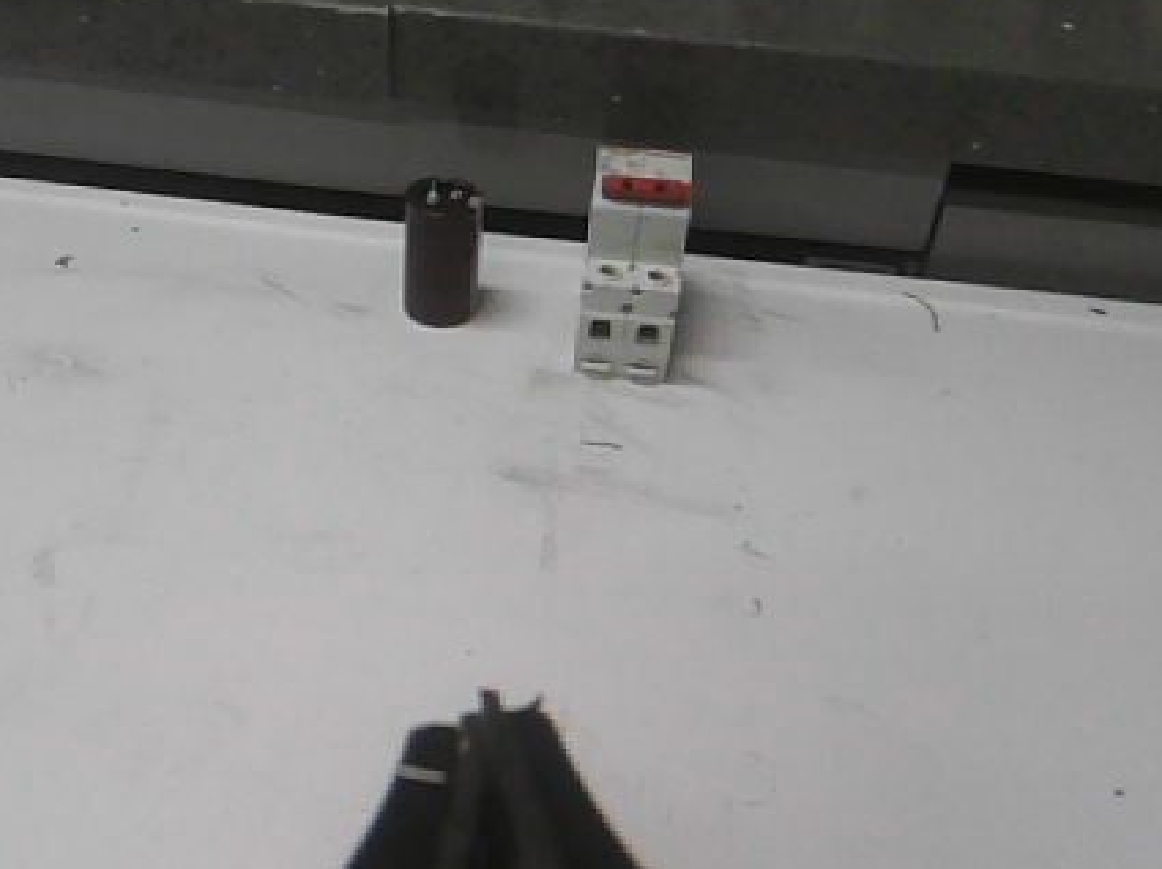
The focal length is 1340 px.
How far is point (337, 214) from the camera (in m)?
0.59
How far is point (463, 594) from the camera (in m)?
0.42
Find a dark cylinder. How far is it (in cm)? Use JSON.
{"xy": [444, 211], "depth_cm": 50.1}
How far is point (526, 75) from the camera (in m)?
0.53
